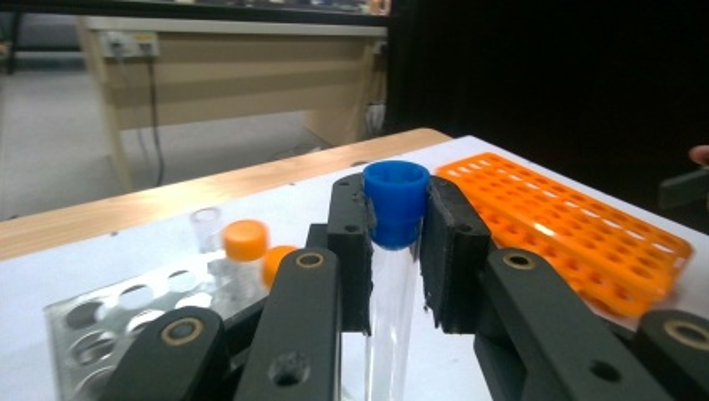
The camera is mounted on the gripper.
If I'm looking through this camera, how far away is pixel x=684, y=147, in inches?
approx. 34.7in

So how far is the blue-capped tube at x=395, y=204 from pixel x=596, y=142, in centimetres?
approx. 118.1cm

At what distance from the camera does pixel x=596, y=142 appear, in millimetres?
approx. 1042mm

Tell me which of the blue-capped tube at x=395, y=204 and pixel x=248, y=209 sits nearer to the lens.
the blue-capped tube at x=395, y=204

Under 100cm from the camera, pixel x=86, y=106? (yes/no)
no

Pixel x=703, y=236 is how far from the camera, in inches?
approx. 18.2in

